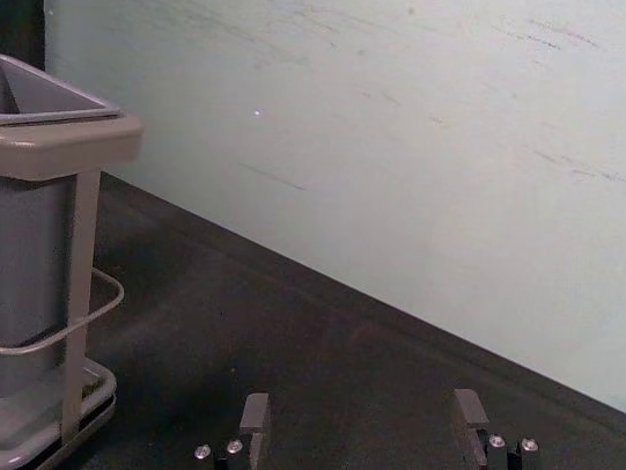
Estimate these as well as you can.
(1) Find the depth of the spot at (86, 26). I need it in mm. No need to be exact. Answer in a sentence.
Solution: I'd say 761 mm.
(2) The spot at (240, 140) and the spot at (363, 1): distance, in mm? No need to be exact. Answer in a sentence.
Solution: That's roughly 278 mm.
(3) how far away is the spot at (552, 170) from the camera in this shot
I need it in mm. No need to be exact. Tell me briefly.
Solution: Close to 592 mm.
(4) Which one is deeper in the image, the spot at (388, 443) or the spot at (240, 140)? Answer in a sentence.
Solution: The spot at (240, 140) is more distant.
(5) How far off is the spot at (603, 467) from whoever took this picture, in mm? No need to be exact. Tell me briefly.
Solution: About 317 mm.
